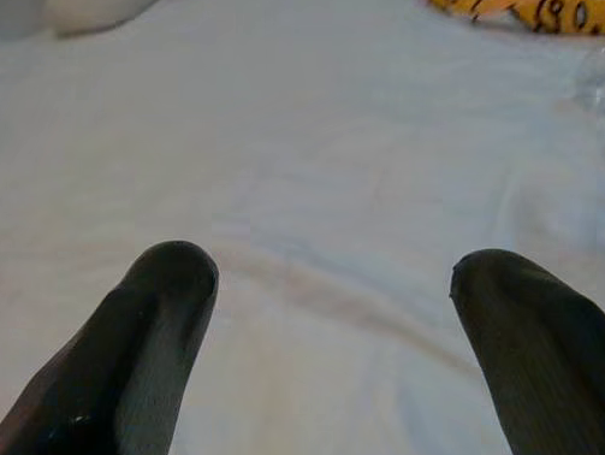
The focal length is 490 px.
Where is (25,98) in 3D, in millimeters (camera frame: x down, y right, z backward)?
(-216, -463, -813)

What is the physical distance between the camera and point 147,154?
0.595 meters

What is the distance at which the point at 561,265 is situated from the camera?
365mm

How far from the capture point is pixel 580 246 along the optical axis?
0.373 metres

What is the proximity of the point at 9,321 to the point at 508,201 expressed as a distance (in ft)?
1.480

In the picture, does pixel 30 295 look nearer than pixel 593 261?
No

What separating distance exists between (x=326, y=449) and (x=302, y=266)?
0.153 meters

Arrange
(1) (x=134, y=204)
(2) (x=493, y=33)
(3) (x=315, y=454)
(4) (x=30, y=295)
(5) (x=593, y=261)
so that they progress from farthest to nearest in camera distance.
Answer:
1. (2) (x=493, y=33)
2. (1) (x=134, y=204)
3. (4) (x=30, y=295)
4. (5) (x=593, y=261)
5. (3) (x=315, y=454)

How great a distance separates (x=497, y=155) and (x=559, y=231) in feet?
0.341

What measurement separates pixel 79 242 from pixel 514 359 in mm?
491

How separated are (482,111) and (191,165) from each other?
320 mm

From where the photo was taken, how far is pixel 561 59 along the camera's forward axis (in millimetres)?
547

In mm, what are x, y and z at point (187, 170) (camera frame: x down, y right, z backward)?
(-64, -130, -553)

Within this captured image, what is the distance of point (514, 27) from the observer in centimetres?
60.8

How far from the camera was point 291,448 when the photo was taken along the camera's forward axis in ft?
0.996

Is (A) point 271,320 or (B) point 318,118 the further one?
(B) point 318,118

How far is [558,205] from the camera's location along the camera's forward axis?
40.5cm

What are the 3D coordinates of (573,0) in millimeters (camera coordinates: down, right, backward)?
(-255, 304, -558)

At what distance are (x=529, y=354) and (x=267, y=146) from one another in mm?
496

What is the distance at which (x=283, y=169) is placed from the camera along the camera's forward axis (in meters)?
0.517

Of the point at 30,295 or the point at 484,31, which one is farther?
the point at 484,31

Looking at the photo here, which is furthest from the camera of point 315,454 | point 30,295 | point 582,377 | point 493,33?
point 493,33

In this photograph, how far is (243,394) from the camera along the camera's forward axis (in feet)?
1.102
